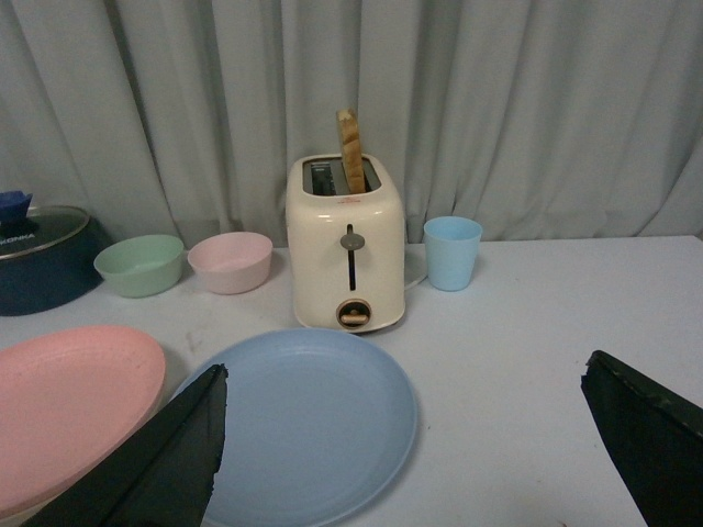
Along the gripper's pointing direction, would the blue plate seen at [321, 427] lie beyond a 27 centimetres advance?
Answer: no
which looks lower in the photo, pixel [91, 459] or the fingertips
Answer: pixel [91, 459]
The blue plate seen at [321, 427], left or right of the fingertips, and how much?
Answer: 3.7 centimetres to the left
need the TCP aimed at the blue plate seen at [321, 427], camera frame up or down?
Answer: down
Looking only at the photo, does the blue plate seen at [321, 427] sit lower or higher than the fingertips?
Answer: lower
